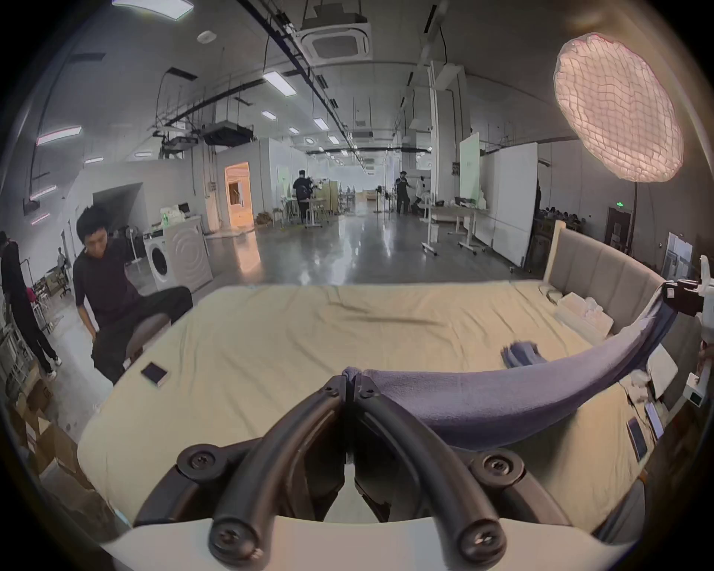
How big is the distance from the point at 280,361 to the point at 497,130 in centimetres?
786.3

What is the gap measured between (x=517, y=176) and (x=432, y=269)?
76.97 inches

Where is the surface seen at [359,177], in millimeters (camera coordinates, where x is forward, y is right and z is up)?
(6370, 62, 3576)

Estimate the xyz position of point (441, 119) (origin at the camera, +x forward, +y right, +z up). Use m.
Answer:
(4.282, 2.311, 4.547)

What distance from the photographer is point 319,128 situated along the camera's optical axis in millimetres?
5891

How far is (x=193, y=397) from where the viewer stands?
0.401 metres

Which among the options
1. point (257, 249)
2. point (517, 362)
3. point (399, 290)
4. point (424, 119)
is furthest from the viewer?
point (424, 119)

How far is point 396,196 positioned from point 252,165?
4.858 meters

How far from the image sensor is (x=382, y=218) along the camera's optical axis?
5.918 m

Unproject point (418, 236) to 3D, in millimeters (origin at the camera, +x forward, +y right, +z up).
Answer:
(4134, 1256, 1022)

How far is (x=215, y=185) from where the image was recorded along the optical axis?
5.710 m

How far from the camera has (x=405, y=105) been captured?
5.121 m

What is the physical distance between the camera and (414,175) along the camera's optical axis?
6.054m

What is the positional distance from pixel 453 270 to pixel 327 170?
582.2 cm

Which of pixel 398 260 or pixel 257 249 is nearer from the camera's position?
pixel 398 260

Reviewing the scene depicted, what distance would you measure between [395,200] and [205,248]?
5632mm

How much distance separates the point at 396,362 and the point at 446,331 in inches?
8.93

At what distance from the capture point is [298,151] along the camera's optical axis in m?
6.329

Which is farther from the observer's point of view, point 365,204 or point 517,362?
point 365,204

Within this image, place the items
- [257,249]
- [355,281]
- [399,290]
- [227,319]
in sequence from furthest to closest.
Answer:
[257,249], [355,281], [399,290], [227,319]

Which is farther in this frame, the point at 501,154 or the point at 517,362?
the point at 501,154

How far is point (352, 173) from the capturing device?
6.329 meters

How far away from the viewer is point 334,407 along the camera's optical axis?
3.13 inches
